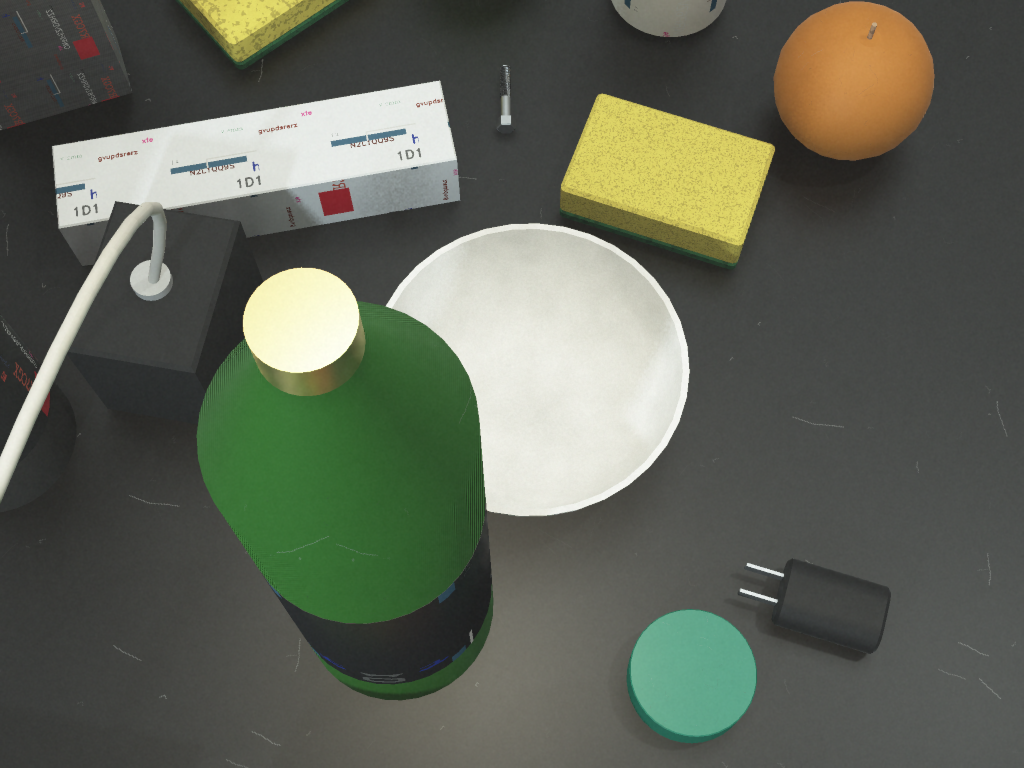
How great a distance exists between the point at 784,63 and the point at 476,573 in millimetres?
331

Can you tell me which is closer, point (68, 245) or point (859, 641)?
point (859, 641)

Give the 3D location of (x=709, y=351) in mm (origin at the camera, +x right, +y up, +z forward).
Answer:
(99, 16, 691)

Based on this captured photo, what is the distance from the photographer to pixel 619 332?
676mm

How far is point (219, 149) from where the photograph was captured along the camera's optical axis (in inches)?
27.17

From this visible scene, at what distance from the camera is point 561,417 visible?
67.3 centimetres

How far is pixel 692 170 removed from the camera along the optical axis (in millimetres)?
698

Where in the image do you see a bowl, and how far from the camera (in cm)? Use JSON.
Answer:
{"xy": [555, 360], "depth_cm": 68.5}

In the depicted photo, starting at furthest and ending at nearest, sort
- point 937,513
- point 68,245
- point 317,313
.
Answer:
1. point 68,245
2. point 937,513
3. point 317,313

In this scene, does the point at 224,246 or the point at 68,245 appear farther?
the point at 68,245

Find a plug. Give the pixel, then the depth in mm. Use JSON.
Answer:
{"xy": [827, 604], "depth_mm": 619}

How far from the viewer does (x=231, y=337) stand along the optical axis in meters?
0.66

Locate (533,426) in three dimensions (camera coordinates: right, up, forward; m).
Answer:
(0.011, -0.021, 0.672)

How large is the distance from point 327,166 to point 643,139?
0.531ft

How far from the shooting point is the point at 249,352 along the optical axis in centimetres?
39.2

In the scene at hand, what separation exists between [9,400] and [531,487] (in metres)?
0.24

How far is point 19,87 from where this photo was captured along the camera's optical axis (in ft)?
2.36

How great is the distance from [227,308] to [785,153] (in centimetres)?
30.8

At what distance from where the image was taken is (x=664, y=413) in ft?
2.10
